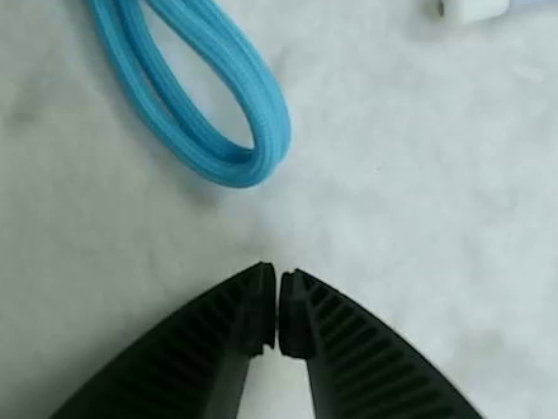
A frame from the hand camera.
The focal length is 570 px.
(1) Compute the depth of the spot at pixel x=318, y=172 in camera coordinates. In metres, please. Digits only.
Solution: 0.153
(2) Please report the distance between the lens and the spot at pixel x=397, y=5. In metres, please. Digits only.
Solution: 0.158
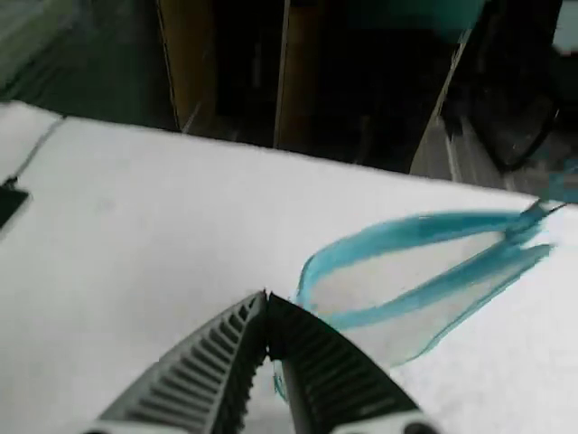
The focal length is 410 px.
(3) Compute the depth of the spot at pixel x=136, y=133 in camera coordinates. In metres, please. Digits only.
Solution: 0.630
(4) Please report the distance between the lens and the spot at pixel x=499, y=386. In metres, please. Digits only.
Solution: 0.415
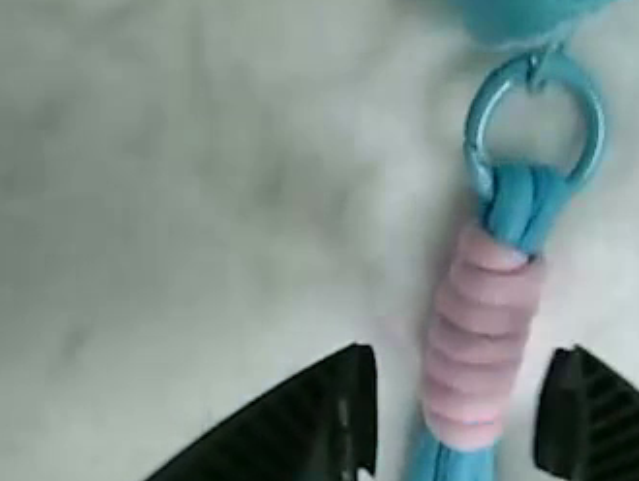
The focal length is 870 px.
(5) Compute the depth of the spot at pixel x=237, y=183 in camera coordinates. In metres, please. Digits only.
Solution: 0.163
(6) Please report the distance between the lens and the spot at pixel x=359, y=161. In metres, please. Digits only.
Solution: 0.159
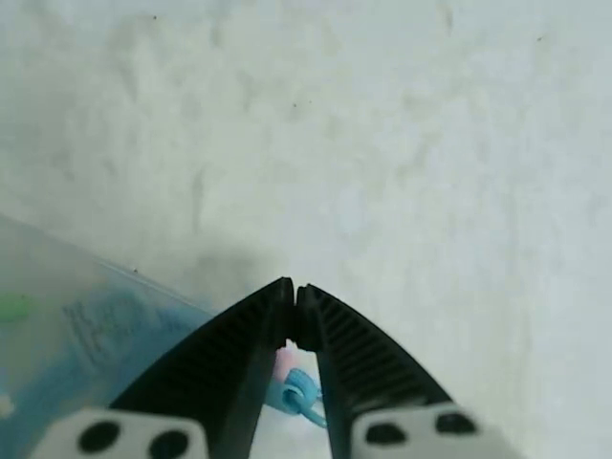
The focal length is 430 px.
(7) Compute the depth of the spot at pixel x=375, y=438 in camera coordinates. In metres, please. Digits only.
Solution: 0.074
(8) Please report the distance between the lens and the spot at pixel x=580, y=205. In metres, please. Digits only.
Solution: 0.169
